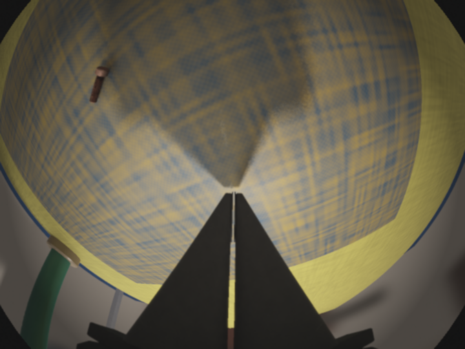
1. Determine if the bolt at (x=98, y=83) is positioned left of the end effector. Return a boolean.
true
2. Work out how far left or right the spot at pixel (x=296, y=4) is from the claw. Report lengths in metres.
right by 0.03 m
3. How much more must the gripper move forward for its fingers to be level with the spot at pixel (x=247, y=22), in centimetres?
approx. 1 cm
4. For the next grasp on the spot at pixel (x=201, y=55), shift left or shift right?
left
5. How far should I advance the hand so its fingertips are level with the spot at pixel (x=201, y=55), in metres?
approx. 0.01 m
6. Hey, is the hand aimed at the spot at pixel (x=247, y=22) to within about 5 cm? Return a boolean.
false
